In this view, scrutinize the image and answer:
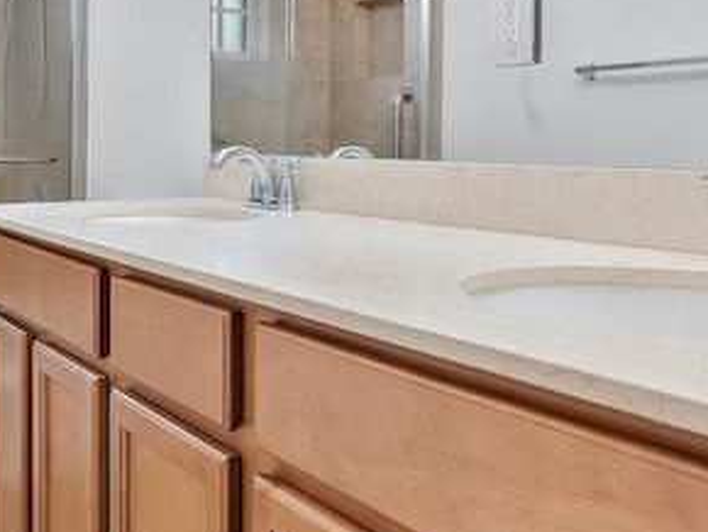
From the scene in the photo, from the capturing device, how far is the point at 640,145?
3.83 ft

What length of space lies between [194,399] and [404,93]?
2.50 ft

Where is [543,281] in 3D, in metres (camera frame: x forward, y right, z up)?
(1.02, 0.21, -0.01)

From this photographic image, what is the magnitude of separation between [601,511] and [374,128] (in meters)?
1.15

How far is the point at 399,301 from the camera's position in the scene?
2.55ft

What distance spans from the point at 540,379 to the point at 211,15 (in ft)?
5.40

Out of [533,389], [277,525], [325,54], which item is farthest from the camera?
[325,54]

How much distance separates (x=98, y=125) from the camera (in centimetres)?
262

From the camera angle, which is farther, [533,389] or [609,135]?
[609,135]

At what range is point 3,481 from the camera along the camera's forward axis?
1.64 m

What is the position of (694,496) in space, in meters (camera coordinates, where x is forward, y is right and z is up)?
(0.51, 0.19, -0.12)

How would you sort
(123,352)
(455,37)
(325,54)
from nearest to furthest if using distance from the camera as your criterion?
(123,352) → (455,37) → (325,54)

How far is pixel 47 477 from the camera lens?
56.1 inches

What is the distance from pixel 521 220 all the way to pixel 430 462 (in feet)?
2.29

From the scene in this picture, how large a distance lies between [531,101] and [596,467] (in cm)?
85

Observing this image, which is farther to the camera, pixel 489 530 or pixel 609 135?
pixel 609 135

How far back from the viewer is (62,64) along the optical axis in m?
2.69

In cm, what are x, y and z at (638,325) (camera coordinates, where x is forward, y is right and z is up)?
(101, 31, -6)

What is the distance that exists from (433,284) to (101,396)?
1.90ft

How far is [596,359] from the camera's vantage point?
0.58 meters

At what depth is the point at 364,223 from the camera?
1525 millimetres

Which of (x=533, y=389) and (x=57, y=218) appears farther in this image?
(x=57, y=218)

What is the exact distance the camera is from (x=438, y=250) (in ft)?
3.78
